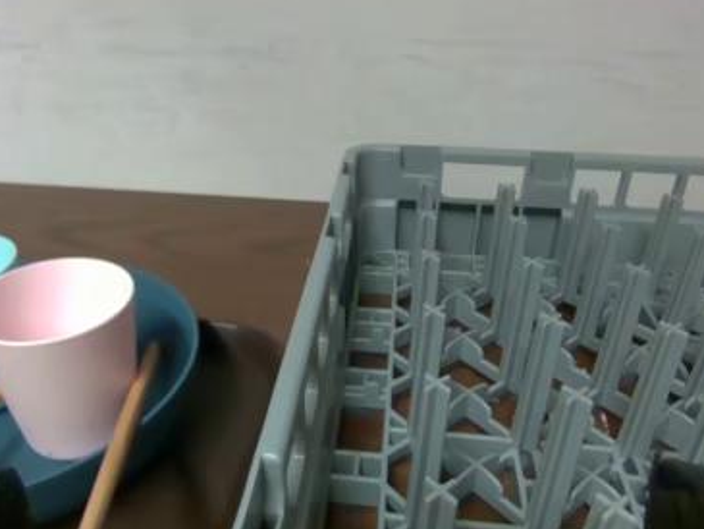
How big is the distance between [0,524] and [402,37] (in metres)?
0.53

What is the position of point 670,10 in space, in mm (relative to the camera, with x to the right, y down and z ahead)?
(258, -205, 525)

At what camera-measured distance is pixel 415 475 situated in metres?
0.27

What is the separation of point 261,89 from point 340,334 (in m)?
0.32

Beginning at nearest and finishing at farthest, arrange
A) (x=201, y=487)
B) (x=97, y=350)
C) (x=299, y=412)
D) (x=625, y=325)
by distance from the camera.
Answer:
(x=299, y=412) < (x=97, y=350) < (x=201, y=487) < (x=625, y=325)

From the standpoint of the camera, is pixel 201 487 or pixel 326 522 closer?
pixel 326 522

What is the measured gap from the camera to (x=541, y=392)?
301mm

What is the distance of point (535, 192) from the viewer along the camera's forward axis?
1.511ft

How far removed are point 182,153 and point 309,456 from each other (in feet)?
1.47

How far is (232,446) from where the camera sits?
0.33m

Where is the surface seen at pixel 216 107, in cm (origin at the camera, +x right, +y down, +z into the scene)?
(-12.9, -14.9, 59.7)

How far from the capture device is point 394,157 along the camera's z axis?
1.522ft

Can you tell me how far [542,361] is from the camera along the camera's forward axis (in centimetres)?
29.2

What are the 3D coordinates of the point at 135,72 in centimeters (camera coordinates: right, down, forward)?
(-20.5, -18.1, 58.9)

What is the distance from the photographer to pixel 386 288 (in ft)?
1.54

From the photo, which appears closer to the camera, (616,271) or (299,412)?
(299,412)

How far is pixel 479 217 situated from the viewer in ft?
1.55

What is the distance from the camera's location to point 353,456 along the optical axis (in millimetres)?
308

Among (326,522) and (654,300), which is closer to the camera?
(326,522)

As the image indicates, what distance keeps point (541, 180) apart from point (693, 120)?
204 millimetres

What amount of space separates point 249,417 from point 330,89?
33.9cm

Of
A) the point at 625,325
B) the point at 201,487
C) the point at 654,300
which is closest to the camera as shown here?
the point at 201,487

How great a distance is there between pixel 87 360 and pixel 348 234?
0.574 ft
